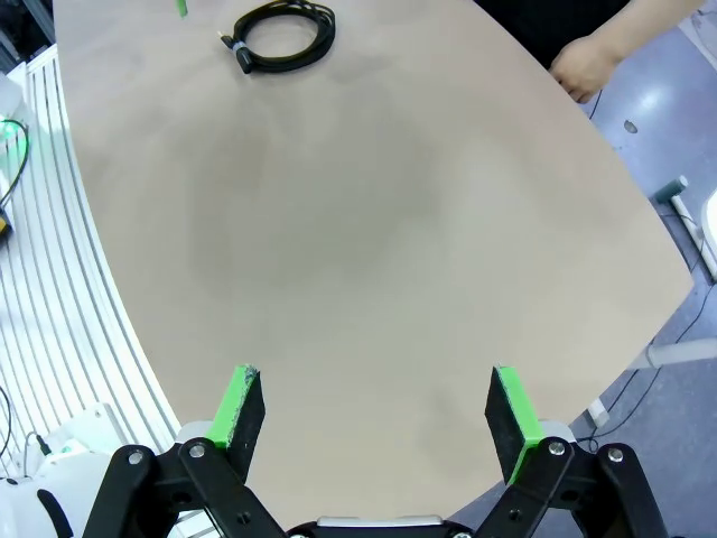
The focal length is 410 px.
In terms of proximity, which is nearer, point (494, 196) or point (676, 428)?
point (494, 196)

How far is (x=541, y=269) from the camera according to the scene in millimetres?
398

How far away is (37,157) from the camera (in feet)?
1.856

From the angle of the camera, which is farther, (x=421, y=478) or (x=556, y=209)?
(x=556, y=209)

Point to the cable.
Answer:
(282, 34)

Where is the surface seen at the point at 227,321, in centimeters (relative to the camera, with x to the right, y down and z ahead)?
(-12.6, 4.1, 37.0)

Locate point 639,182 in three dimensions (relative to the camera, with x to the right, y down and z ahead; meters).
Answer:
(1.225, -0.423, 1.469)

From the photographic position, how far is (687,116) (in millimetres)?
1611

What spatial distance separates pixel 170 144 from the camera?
414 millimetres

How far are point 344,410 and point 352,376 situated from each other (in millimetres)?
33

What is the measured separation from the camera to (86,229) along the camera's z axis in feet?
1.751

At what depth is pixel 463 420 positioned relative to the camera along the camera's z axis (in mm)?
358

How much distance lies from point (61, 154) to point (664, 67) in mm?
2816

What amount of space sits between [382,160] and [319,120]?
0.086 meters

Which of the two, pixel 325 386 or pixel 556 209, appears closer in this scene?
pixel 325 386

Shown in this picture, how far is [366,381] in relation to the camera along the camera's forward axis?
14.28 inches

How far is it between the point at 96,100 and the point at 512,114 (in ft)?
1.777

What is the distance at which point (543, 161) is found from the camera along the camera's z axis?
43.1 cm
